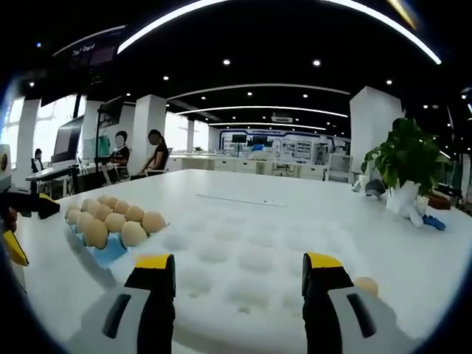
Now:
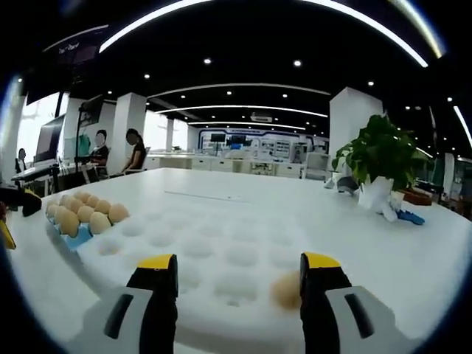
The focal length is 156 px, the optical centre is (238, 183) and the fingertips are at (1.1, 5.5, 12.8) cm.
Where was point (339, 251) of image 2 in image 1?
[368, 257]
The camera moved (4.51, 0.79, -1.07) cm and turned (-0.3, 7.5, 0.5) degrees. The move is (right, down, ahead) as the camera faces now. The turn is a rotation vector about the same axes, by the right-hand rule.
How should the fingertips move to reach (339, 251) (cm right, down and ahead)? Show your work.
Match in image 1: (368, 257)
Lens distortion: too large to triangulate
Depth ≈ 21.2 cm
Right of the camera ≈ 17.7 cm
Down from the camera ≈ 12.1 cm
Offset = (right, down, depth) - fingertips = (17.7, 12.1, 21.2) - (1.1, 5.5, 12.8) = (16.6, 6.6, 8.4) cm
Between the fingers? no
